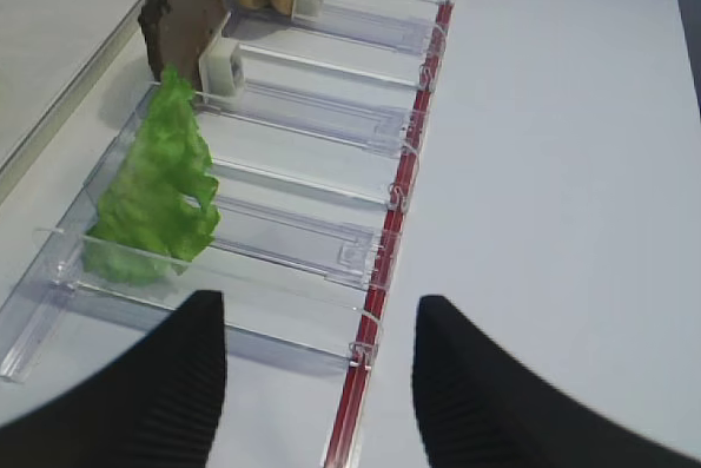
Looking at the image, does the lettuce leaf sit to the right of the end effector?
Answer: No.
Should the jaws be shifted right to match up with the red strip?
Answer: Yes.
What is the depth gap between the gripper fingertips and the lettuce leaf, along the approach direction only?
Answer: Roughly 162 mm.
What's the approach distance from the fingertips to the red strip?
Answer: Looks like 243 mm.
